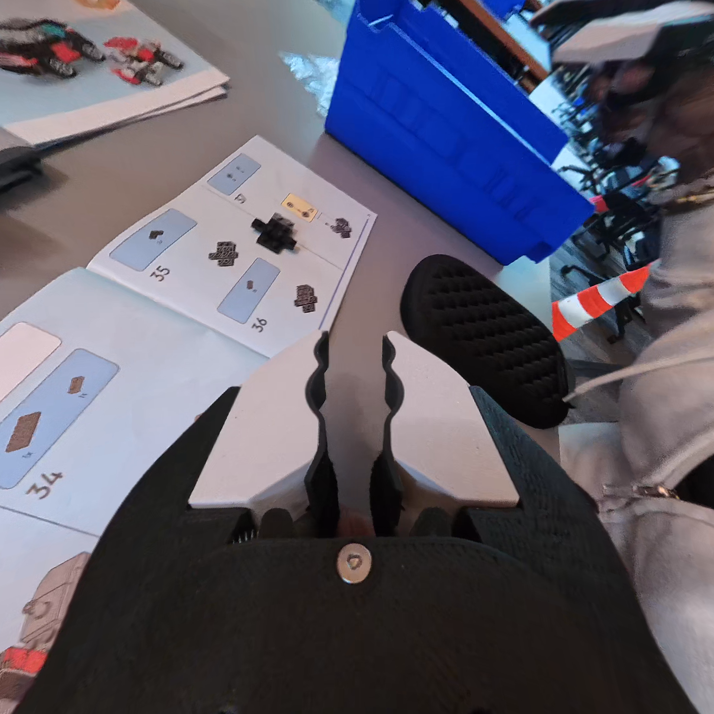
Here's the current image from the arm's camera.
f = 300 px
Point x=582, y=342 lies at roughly 80 inches from the camera.
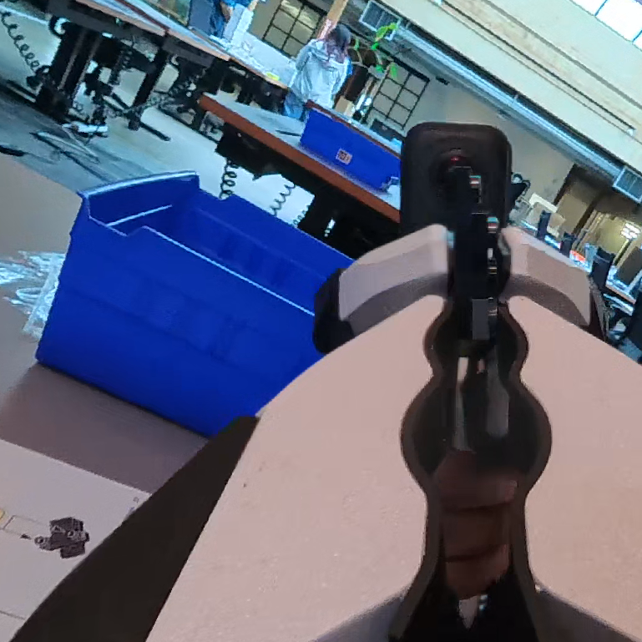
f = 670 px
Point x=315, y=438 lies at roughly 4 inches from the camera.
